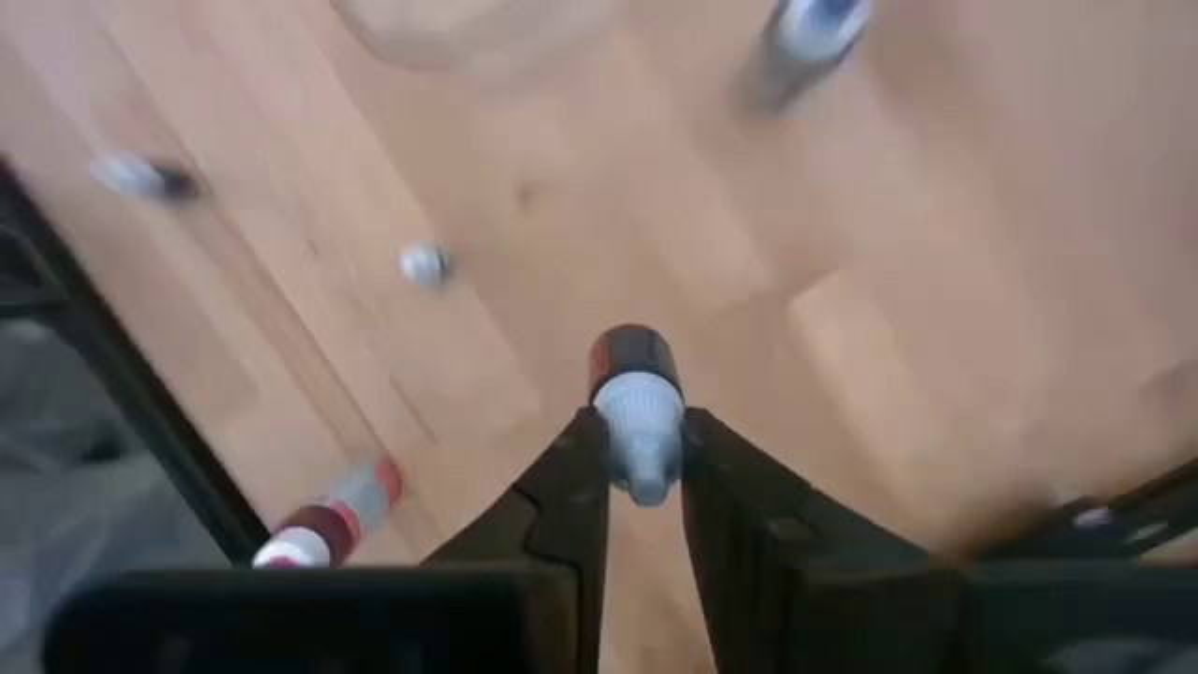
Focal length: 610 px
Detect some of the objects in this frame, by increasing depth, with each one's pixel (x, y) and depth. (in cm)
- red and white bottle: [326, 530], 28.4 cm
- small white cap: [126, 173], 31.0 cm
- small white cap: [427, 266], 32.2 cm

